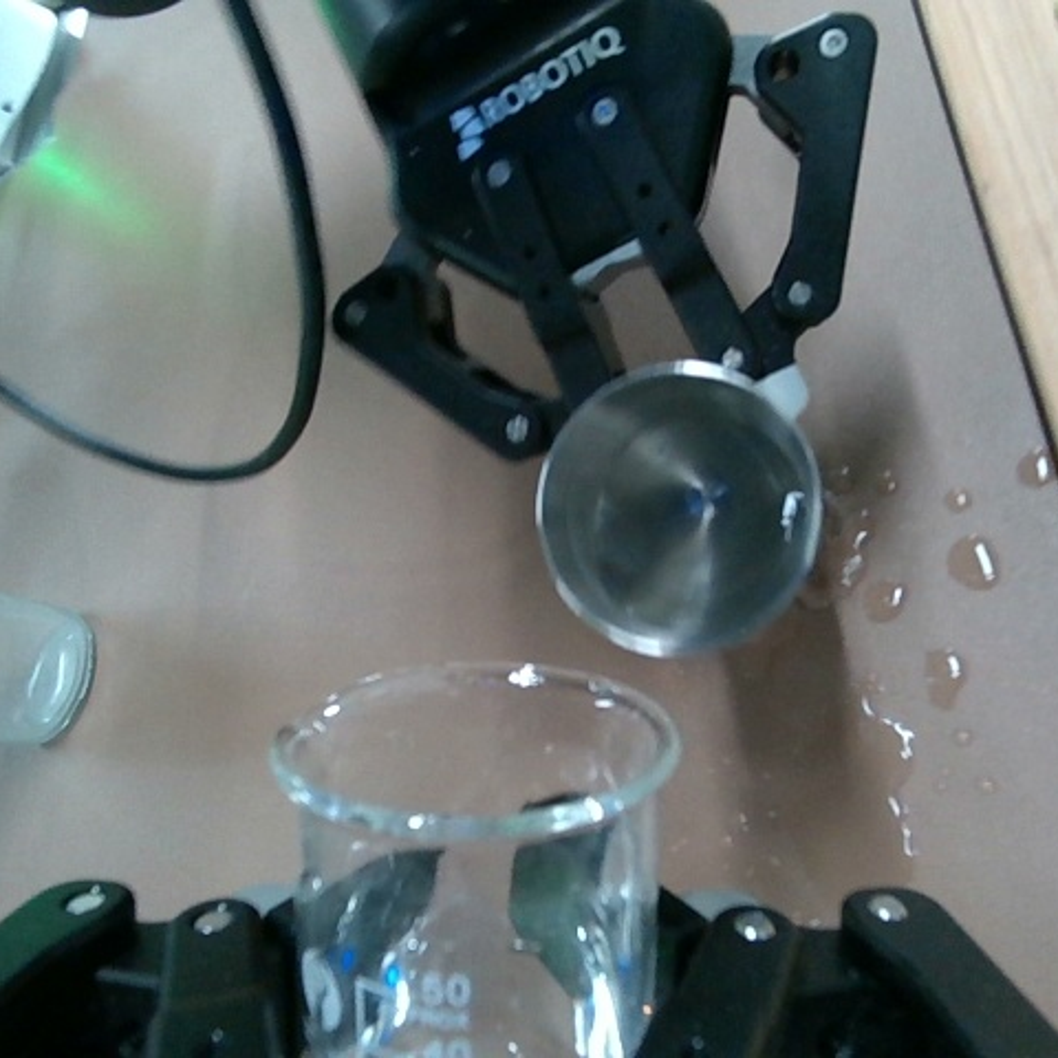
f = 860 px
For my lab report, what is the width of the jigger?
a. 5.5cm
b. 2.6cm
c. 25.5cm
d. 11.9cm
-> a.
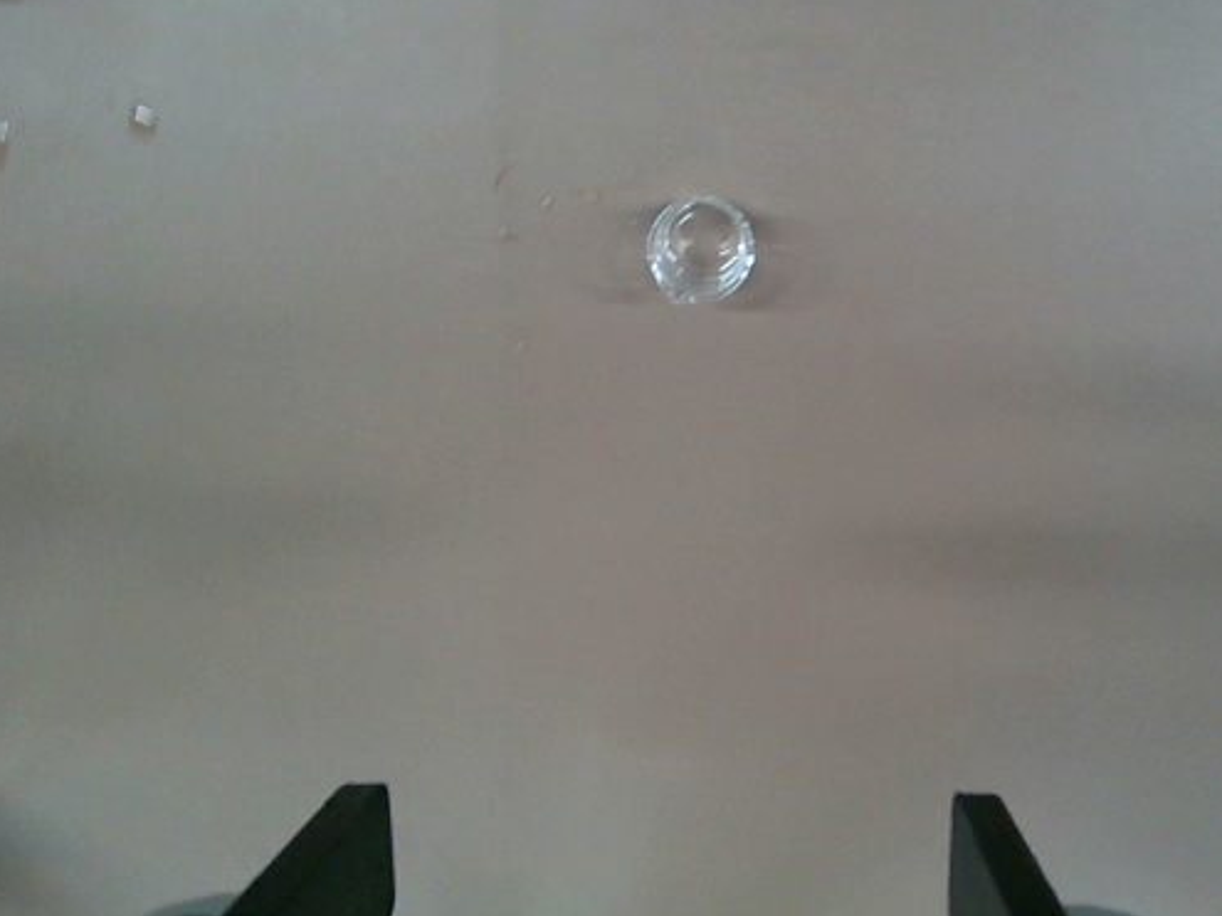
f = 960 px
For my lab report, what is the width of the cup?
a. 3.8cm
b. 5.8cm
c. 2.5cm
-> b.
